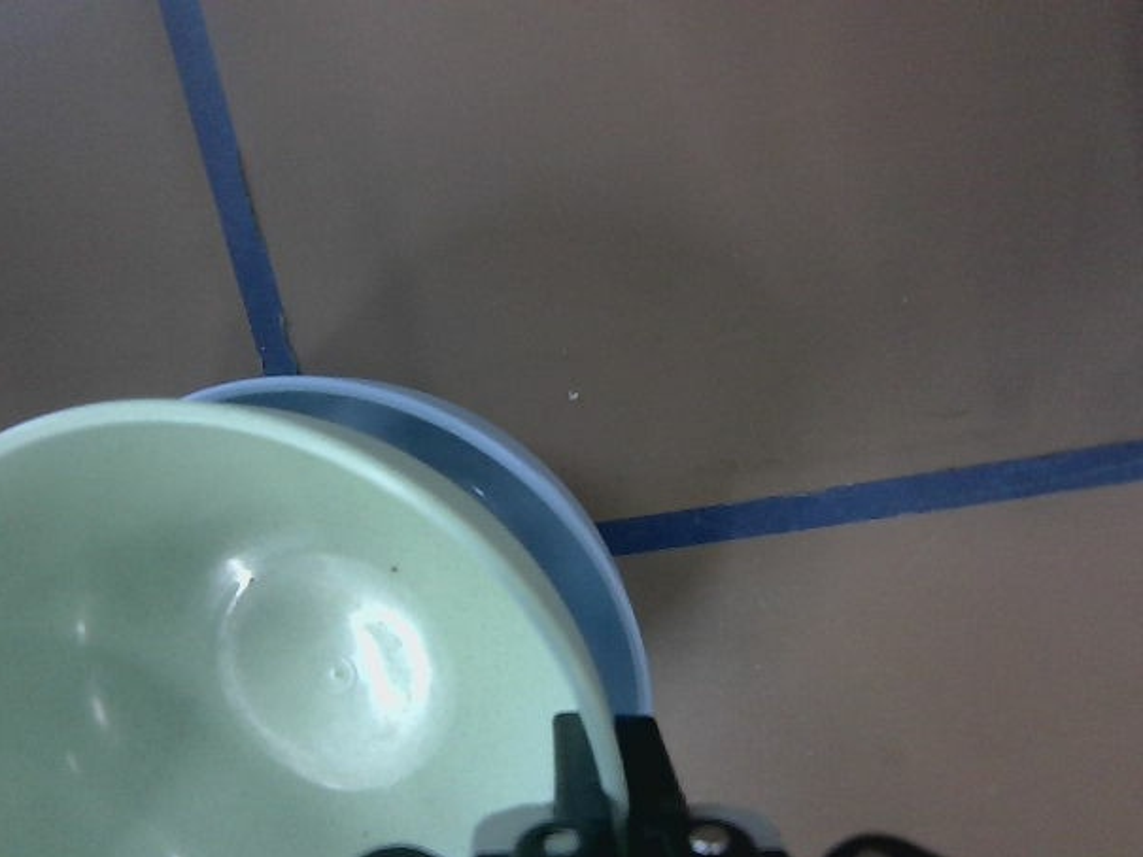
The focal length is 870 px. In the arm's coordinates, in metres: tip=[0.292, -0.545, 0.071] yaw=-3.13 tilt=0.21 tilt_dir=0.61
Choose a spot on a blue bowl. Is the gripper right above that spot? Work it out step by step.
Blue bowl: pixel (422, 425)
Going straight down, the gripper lands at: (637, 617)
Error right in the image ≈ -0.050 m
Error up in the image ≈ 0.054 m
Image right, in the arm's axes = (cos(yaw), sin(yaw)) = (cos(-3.13), sin(-3.13)) = (-1.000, -0.012)
Image up, in the arm's axes = (-sin(yaw), cos(yaw)) = (0.012, -1.000)
Move = error right × image right + error up × image up = -0.050 × (-1.000, -0.012) + 0.054 × (0.012, -1.000) = (0.051, -0.053) m
Goal = tip + move = (0.292, -0.545) + (0.051, -0.053) = (0.343, -0.598) m
Length of the move = √(0.051² + (-0.053)²) = 0.074 m
Lined up (within 0.02 m)? 0.074 ≥ 0.02, so no
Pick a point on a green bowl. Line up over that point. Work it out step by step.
Green bowl: pixel (246, 655)
Going straight down, the gripper lands at: (637, 617)
Error right in the image ≈ -0.085 m
Error up in the image ≈ 0.005 m, after correcting for the viewing angle (in raw pixels, the point is below the landing spot)
Image right, in the arm's axes = (cos(yaw), sin(yaw)) = (cos(-3.13), sin(-3.13)) = (-1.000, -0.012)
Image up, in the arm's axes = (-sin(yaw), cos(yaw)) = (0.012, -1.000)
Move = error right × image right + error up × image up = -0.085 × (-1.000, -0.012) + 0.005 × (0.012, -1.000) = (0.085, -0.004) m
Goal = tip + move = (0.292, -0.545) + (0.085, -0.004) = (0.377, -0.549) m
Length of the move = √(0.085² + (-0.004)²) = 0.085 m
Lined up to begin with (within 0.02 m)? 0.085 ≥ 0.02, so no
